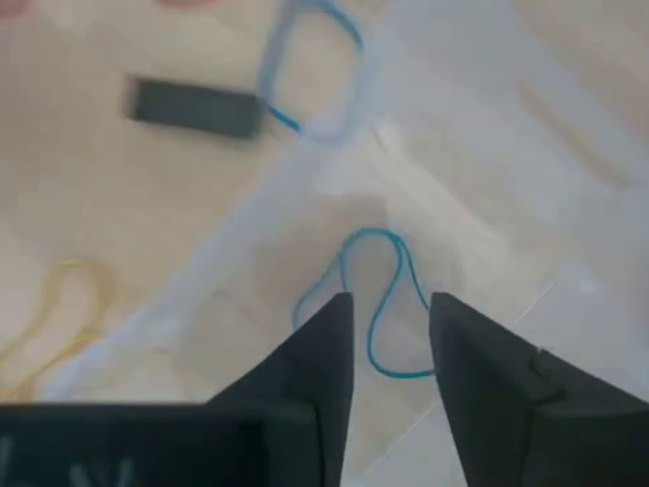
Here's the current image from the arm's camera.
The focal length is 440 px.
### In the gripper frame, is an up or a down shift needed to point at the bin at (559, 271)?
down

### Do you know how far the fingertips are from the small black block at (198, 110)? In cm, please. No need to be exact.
15

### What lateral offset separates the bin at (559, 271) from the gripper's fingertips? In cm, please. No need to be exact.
10 right

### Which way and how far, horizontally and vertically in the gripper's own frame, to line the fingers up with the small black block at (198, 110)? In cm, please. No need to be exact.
8 left, then 4 up

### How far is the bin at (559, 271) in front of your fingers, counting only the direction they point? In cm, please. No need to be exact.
10

